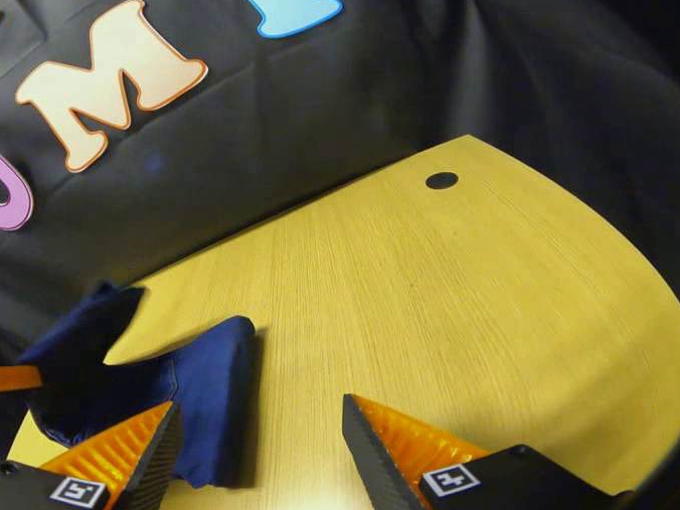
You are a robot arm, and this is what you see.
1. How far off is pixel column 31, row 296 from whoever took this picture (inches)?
24.9
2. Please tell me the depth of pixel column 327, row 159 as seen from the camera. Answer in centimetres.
61.8
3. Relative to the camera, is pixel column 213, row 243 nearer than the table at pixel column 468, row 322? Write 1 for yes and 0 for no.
0
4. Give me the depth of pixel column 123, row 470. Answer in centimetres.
6.4
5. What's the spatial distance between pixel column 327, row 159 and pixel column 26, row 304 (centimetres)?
102.5
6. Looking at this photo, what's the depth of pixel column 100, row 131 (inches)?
18.3
